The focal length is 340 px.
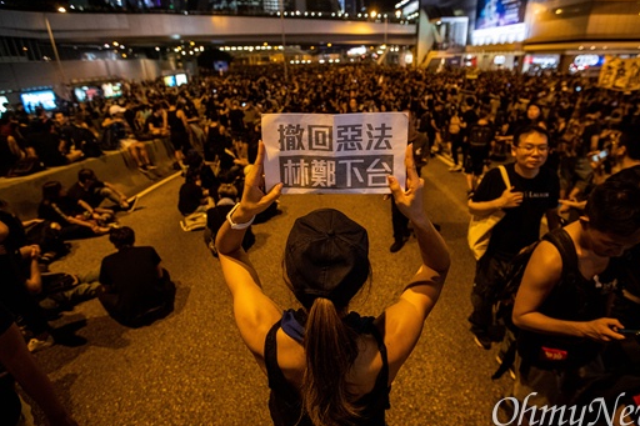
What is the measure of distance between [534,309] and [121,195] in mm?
8422

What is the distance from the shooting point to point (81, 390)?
11.5 ft

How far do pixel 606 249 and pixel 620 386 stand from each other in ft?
2.30

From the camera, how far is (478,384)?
3.23 m

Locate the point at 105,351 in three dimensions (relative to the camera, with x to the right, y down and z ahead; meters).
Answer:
(-2.40, 1.55, 3.96)

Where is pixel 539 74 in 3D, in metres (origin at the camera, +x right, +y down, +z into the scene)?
(26.87, -17.00, 40.69)

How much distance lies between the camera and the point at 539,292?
2.09 metres

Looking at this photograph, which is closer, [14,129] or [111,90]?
[14,129]

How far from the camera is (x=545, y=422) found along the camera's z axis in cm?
240

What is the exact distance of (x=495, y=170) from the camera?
3.34 metres

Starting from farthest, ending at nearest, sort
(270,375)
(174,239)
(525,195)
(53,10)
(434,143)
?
(53,10)
(434,143)
(174,239)
(525,195)
(270,375)

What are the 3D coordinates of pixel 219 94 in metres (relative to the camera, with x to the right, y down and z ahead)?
(-6.56, -7.78, 22.40)

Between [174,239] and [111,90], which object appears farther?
[111,90]

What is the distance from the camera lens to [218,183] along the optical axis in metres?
7.20

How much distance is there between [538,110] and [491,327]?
591cm

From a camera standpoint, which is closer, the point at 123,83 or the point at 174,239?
the point at 174,239

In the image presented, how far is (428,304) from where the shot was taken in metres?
1.61

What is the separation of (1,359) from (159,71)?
57.9 metres

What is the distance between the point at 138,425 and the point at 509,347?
10.8ft

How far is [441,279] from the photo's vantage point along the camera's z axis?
1.67 metres

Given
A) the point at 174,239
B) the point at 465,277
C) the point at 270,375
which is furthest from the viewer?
the point at 174,239

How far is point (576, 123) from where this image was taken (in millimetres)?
8549

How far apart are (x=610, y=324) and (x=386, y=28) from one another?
2631 inches
